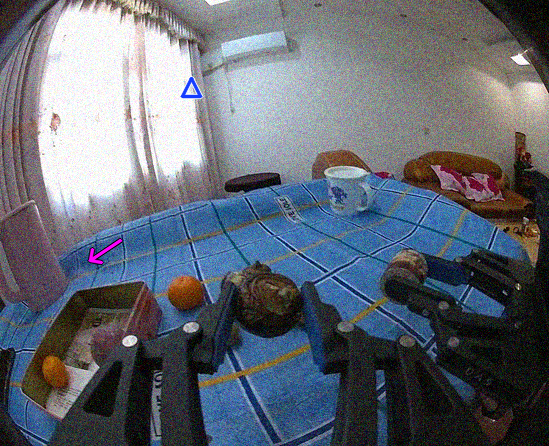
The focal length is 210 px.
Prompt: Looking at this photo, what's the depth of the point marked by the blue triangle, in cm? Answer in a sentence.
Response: The distance between the camera and the point marked by the blue triangle comes out to 180.0 cm.

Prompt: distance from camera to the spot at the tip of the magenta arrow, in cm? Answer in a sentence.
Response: Looking through the camera, the spot at the tip of the magenta arrow is about 35.7 cm away.

